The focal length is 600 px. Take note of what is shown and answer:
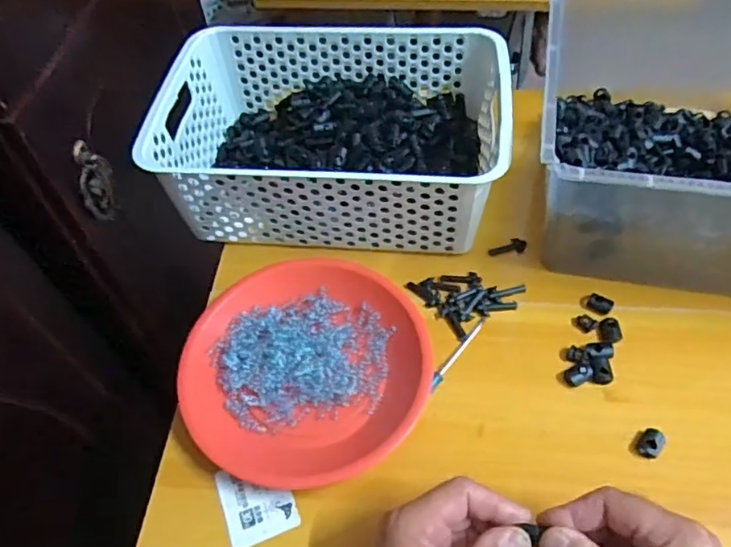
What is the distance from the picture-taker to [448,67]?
603 millimetres

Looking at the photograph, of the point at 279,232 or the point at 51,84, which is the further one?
the point at 279,232

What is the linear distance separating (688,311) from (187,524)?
1.397ft

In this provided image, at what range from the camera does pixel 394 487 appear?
43.0cm

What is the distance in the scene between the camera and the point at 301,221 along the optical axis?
0.526m

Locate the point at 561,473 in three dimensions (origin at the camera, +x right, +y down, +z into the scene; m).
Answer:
(0.142, 0.145, 0.431)

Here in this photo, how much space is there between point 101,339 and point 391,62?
0.417 meters

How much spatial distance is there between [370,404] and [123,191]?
12.48 inches

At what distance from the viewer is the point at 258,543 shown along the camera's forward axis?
0.414 metres

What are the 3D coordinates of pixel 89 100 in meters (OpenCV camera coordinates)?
(-0.243, -0.152, 0.525)

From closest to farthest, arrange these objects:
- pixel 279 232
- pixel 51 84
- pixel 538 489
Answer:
pixel 538 489
pixel 51 84
pixel 279 232

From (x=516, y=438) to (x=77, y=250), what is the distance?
418 millimetres

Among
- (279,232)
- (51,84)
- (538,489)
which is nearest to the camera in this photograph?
(538,489)

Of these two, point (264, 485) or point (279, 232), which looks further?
point (279, 232)

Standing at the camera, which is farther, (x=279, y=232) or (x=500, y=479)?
(x=279, y=232)

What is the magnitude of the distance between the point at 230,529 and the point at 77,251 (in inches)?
11.59

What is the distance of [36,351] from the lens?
556 mm

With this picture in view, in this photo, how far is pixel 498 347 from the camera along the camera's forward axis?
487 millimetres

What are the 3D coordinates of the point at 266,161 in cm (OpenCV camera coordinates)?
(-10.0, -11.4, 60.4)

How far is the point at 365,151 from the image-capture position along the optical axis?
0.574m

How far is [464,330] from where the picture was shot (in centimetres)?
50.5

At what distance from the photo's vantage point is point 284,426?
45.7 cm

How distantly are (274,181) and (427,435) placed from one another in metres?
0.235
